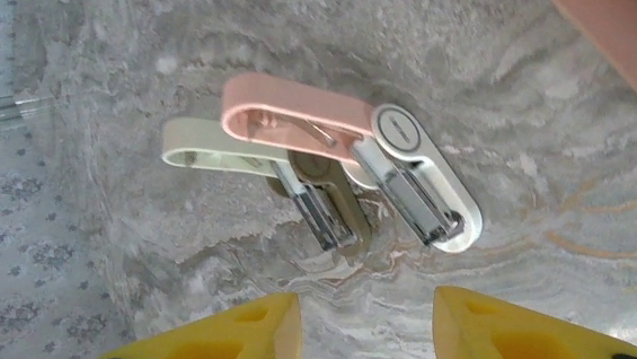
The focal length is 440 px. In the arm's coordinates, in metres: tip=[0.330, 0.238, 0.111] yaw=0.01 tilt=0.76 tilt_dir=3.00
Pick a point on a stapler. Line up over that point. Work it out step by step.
Stapler: at (383, 143)
Spot straight below the gripper: (542, 177)
Error right in the image ≈ -0.050 m
Error up in the image ≈ 0.008 m
Image right, in the arm's axes = (cos(yaw), sin(yaw)) = (cos(0.01), sin(0.01)) = (1.000, 0.010)
Image up, in the arm's axes = (-sin(yaw), cos(yaw)) = (-0.010, 1.000)
Move = error right × image right + error up × image up = -0.050 × (1.000, 0.010) + 0.008 × (-0.010, 1.000) = (-0.050, 0.007) m
New position = tip + move = (0.330, 0.238) + (-0.050, 0.007) = (0.280, 0.245) m
Length of the move = √((-0.050)² + 0.007²) = 0.050 m
Lined up before moving (within 0.02 m)? 0.050 ≥ 0.02, so no
